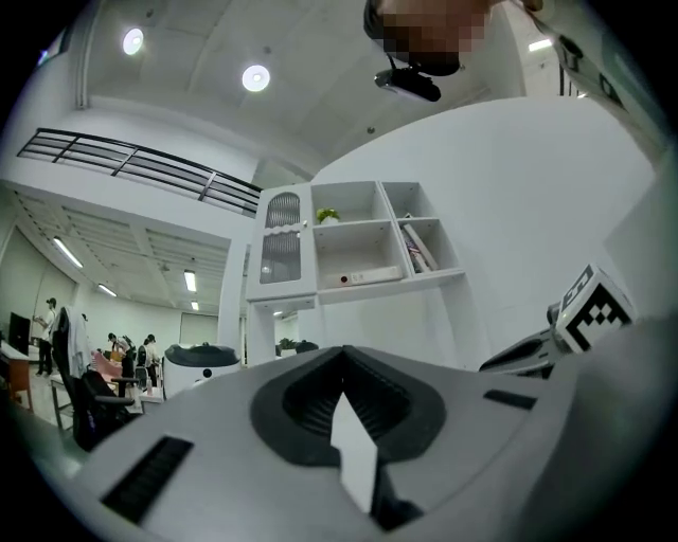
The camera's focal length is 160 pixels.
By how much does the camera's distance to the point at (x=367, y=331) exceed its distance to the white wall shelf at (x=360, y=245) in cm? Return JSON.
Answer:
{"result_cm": 33.6}
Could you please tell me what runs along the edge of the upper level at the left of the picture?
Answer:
It is a dark railing.
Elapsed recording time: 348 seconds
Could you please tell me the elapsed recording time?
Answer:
348 seconds
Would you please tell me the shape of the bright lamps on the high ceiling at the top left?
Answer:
Round
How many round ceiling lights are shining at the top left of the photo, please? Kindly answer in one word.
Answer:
Two
